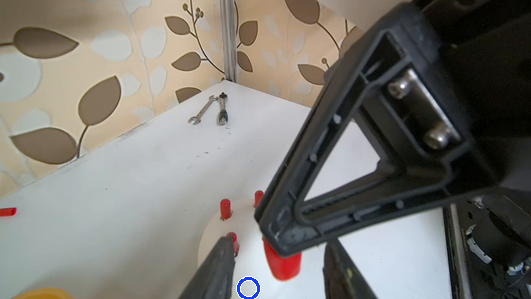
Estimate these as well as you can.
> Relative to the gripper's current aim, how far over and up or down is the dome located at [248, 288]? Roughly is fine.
left 0.03 meters, down 0.15 meters
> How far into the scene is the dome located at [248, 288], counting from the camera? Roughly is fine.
about 0.22 meters
